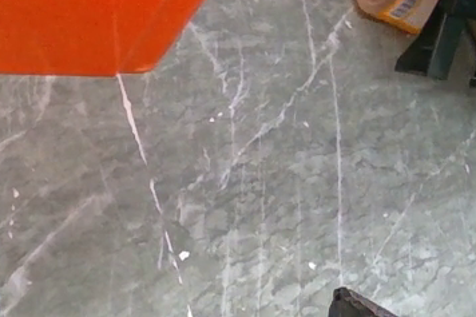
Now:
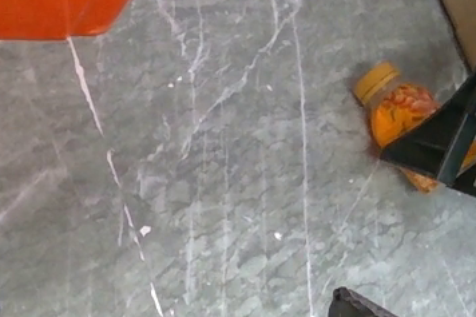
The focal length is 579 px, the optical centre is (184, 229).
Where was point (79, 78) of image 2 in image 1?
[126, 111]
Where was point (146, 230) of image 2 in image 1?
[185, 255]
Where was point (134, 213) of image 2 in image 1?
[174, 238]
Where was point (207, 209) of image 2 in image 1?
[244, 237]
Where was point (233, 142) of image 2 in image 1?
[270, 174]
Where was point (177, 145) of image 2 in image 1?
[216, 175]
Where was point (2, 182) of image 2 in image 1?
[51, 205]
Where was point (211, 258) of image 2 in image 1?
[247, 285]
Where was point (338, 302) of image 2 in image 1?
on the gripper
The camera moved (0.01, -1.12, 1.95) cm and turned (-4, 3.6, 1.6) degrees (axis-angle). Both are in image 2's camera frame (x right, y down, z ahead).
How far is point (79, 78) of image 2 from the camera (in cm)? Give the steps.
Same point in image 1: (126, 111)
Lens distortion: small
With the camera's turn undone = (126, 111) rotated by (4, -3.6, -1.6) degrees = (84, 69)
Disparity in y = 69 - 78 = -9 px, too small to triangulate
Depth by eye: about 42.1 cm
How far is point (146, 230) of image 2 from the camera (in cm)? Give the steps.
Same point in image 1: (185, 255)
Lens distortion: small
With the camera's turn undone = (185, 255) rotated by (4, -3.6, -1.6) degrees = (149, 215)
Disparity in y = 215 - 230 = -15 px
Pixels from centre = 215 - 229 = -14 px
Depth = (focal length * move down - pixels from centre * move ahead) / disparity = (579 * (-1.12) - (-14) * 1.95) / (-15) = (-648.48 - (-27.3)) / (-15) = -621.18 / (-15) = 41.4 cm
